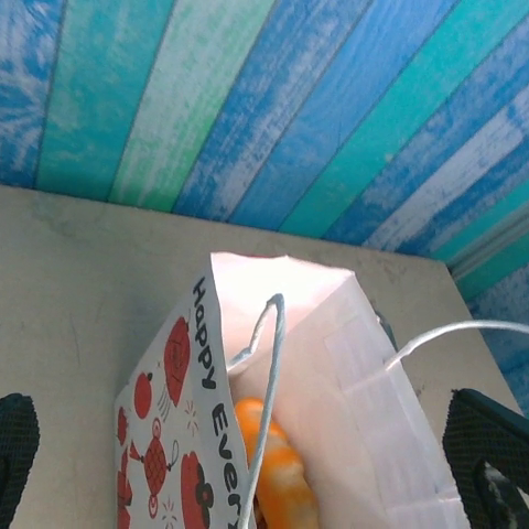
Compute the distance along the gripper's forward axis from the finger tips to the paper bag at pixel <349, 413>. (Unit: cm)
~14.2 centimeters
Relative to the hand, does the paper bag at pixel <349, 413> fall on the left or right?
right
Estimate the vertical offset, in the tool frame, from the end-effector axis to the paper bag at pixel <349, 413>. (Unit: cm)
down by 14.8 centimeters
